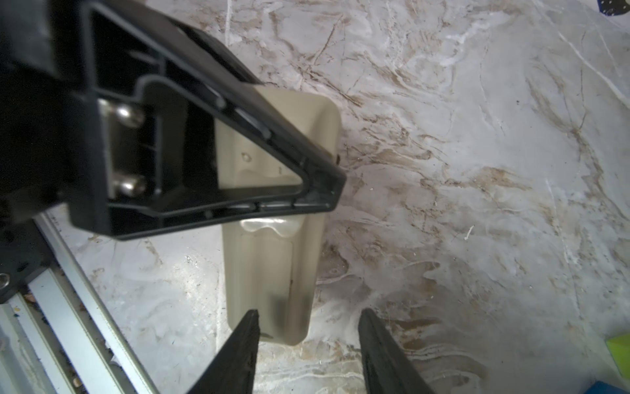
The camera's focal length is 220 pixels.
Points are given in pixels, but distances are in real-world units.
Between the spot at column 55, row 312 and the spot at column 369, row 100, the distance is 38.3 cm.
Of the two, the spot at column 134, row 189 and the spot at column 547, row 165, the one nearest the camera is the spot at column 134, row 189.
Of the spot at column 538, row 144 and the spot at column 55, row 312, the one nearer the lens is the spot at column 55, row 312.
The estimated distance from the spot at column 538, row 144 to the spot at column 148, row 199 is 38.5 cm.
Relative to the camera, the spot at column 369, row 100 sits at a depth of 27.5 cm.
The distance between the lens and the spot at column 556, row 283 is 22.5 cm.
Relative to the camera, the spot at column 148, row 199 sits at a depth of 7.5 cm.
